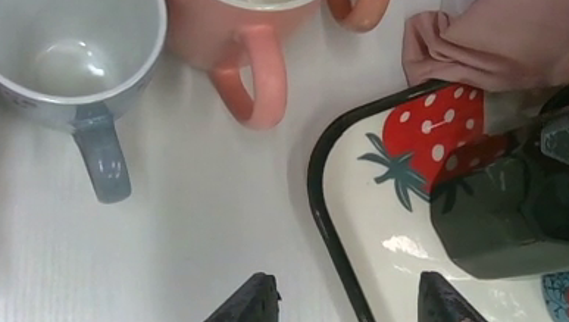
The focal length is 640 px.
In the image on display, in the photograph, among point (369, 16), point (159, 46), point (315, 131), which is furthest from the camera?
point (315, 131)

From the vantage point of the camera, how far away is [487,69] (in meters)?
0.325

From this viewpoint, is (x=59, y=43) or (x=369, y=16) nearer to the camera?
(x=369, y=16)

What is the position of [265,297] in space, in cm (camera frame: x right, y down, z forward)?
(-0.4, 2.7, 12.6)

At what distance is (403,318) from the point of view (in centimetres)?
32.7

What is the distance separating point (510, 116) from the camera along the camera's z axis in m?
0.371

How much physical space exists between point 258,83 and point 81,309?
0.136 meters

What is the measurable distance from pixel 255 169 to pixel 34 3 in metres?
0.123

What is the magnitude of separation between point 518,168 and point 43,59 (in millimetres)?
224

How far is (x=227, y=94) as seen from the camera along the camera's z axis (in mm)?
298

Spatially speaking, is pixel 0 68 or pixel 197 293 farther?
pixel 197 293

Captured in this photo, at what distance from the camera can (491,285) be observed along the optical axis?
34.5 cm

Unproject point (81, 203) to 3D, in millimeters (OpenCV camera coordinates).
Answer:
(-93, 20, 305)

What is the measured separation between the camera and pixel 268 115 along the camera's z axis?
9.93 inches

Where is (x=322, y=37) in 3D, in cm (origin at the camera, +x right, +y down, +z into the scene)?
(2.2, -6.7, 35.5)

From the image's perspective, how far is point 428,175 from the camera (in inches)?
13.75

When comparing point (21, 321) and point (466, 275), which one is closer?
point (21, 321)

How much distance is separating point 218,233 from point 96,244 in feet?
0.185

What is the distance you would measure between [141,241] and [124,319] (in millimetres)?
37

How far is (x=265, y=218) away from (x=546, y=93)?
0.192 meters

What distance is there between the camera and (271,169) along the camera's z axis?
331 millimetres

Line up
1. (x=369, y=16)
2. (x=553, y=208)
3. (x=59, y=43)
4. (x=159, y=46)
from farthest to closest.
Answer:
(x=59, y=43) > (x=369, y=16) > (x=553, y=208) > (x=159, y=46)

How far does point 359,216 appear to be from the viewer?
33.4 centimetres
